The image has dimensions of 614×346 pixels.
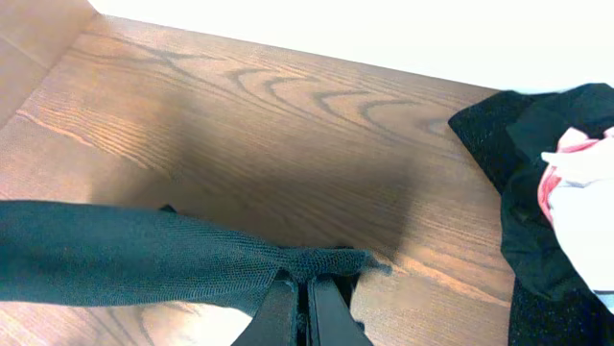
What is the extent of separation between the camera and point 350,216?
0.499m

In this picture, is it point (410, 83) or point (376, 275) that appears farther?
point (410, 83)

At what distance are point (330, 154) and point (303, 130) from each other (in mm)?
73

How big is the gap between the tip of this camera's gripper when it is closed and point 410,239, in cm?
41.1

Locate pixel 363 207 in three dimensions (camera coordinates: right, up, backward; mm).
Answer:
(95, -57, -502)

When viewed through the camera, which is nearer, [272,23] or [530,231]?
[530,231]

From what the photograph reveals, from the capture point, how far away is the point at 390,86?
0.578 meters

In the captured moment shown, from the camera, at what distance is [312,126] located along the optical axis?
1.903ft

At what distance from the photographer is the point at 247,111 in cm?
62.6

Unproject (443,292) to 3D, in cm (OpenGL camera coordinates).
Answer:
(19.5, -16.9, -43.1)

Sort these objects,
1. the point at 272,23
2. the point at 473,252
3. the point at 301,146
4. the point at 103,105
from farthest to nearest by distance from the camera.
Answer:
the point at 103,105 → the point at 272,23 → the point at 301,146 → the point at 473,252

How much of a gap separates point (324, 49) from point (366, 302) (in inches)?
18.62

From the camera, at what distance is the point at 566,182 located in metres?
0.367

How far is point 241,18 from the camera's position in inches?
25.57

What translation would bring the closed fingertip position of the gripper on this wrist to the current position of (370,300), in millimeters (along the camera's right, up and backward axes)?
(96, -150, -352)

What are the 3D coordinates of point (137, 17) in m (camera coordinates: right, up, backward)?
(-0.439, 0.405, -0.813)

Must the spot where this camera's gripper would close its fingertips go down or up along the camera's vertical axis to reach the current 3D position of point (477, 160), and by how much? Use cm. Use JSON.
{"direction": "up", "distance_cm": 5.3}

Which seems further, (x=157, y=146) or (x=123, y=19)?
(x=123, y=19)

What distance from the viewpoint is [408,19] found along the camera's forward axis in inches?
19.15

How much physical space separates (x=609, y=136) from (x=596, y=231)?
129 mm

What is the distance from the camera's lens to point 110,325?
511mm

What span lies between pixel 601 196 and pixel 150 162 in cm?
69.9

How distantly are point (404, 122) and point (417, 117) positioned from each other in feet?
0.081

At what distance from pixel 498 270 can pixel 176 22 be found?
84.1cm

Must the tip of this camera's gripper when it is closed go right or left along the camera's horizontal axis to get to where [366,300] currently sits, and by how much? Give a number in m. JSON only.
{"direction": "right", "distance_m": 0.091}

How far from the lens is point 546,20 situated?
402mm

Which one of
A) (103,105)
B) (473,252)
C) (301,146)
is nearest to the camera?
(473,252)
